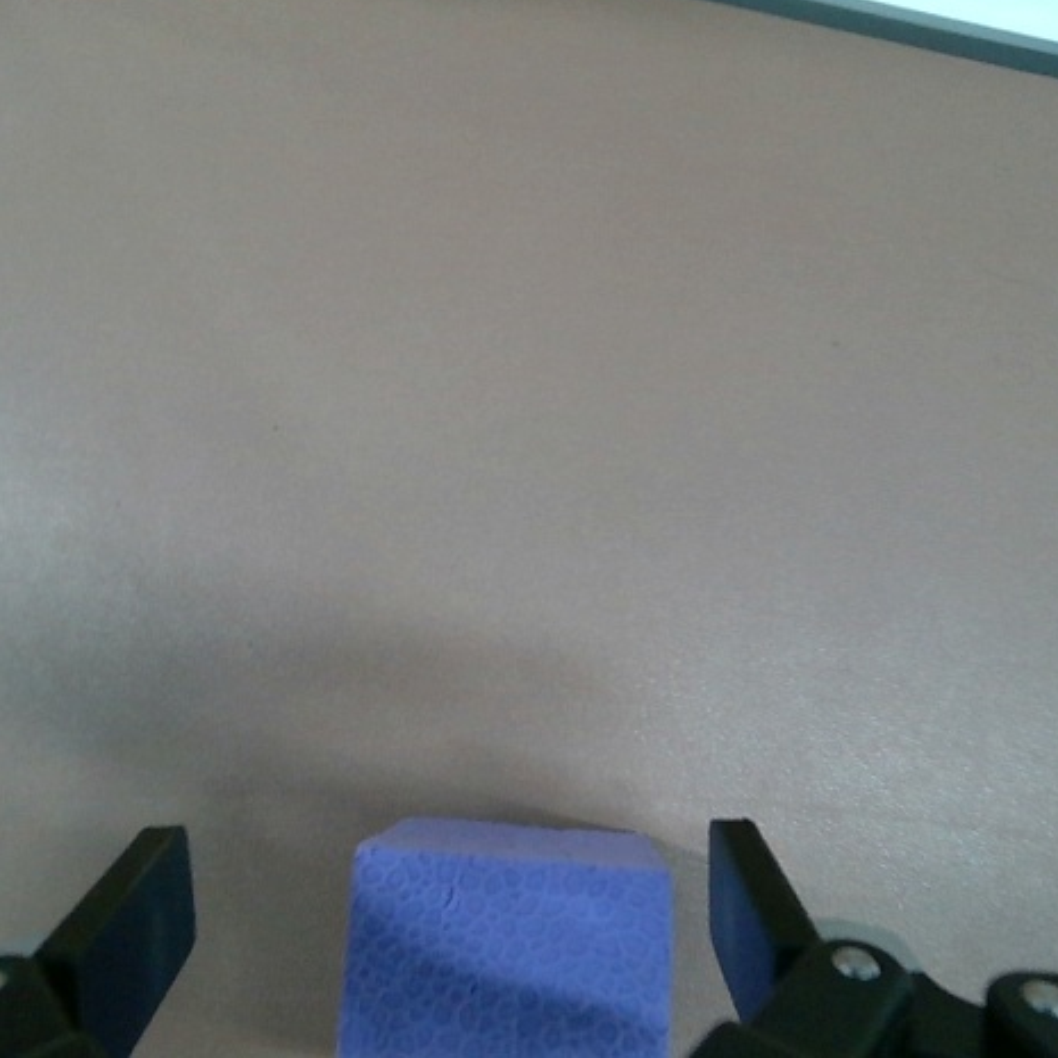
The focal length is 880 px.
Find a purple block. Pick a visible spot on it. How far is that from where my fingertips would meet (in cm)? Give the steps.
Where the fingertips would meet: pixel (452, 836), depth ~ 16.4 cm
Purple block: pixel (501, 943), depth ~ 15.4 cm
Ahead = object depth - fingertip depth = 15.4 - 16.4 = -1.0 cm
Right of the fingertips ~ 0.9 cm
Down from the fingertips ~ 1.6 cm
Total distance = sqrt(ahead**2 + right**2 + down**2) = sqrt((-1.0)**2 + 0.9**2 + 1.6**2) = 2.1 cm
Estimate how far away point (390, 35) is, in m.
0.267
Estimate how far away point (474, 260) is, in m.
0.250
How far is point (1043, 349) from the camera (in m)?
0.239
